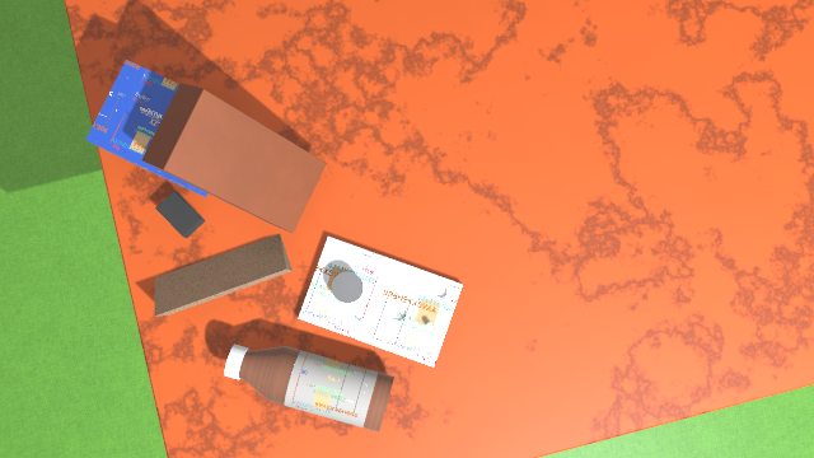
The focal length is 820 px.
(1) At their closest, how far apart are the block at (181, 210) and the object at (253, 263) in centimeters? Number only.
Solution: 2.5
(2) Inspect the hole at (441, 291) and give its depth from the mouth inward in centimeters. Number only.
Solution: 0.4
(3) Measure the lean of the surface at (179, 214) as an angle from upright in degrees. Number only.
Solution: 90
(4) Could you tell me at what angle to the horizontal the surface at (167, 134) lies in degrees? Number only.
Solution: 43
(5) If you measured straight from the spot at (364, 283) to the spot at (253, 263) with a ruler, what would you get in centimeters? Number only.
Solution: 10.5
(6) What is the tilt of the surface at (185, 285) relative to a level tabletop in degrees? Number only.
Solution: 48
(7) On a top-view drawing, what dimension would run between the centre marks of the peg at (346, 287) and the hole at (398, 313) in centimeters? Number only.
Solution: 5.4
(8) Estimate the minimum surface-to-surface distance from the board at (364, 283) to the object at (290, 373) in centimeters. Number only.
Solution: 2.2
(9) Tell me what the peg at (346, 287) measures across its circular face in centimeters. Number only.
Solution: 2.9
